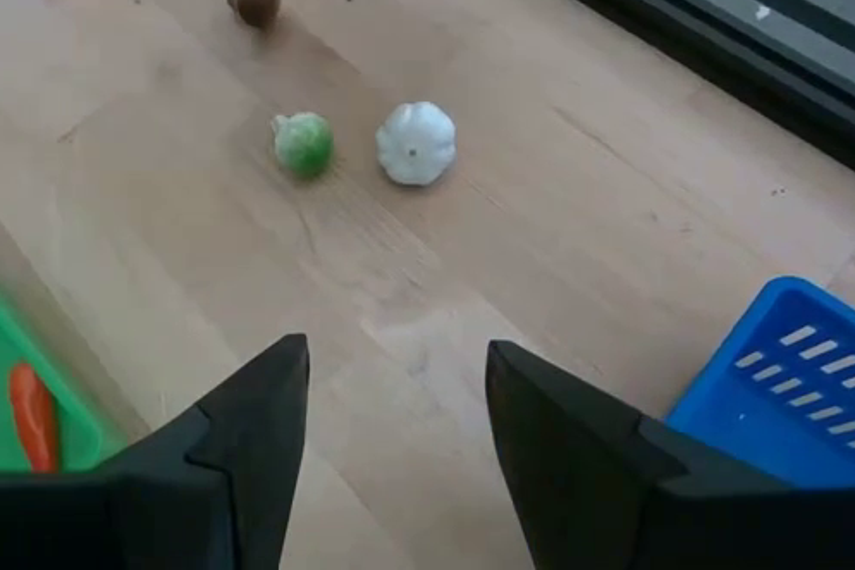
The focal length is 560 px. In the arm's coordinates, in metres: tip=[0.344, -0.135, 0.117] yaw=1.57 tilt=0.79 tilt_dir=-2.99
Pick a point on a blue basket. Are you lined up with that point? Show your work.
Blue basket: pixel (814, 388)
Spot straight below the gripper: (427, 437)
Gap right in the picture ≈ 0.135 m
Gap up in the picture ≈ 0.011 m
Picture right, in the arm's axes = (cos(yaw), sin(yaw)) = (cos(1.57), sin(1.57)) = (0.001, 1.000)
Picture up, in the arm's axes = (-sin(yaw), cos(yaw)) = (-1.000, 0.001)
Move = gap right × picture right + gap up × picture up = 0.135 × (0.001, 1.000) + 0.011 × (-1.000, 0.001) = (-0.011, 0.135) m
Goal = tip + move = (0.344, -0.135) + (-0.011, 0.135) = (0.333, 0.000) m
Length of the move = √((-0.011)² + 0.135²) = 0.135 m
Lined up (within 0.02 m)? 0.135 ≥ 0.02, so no
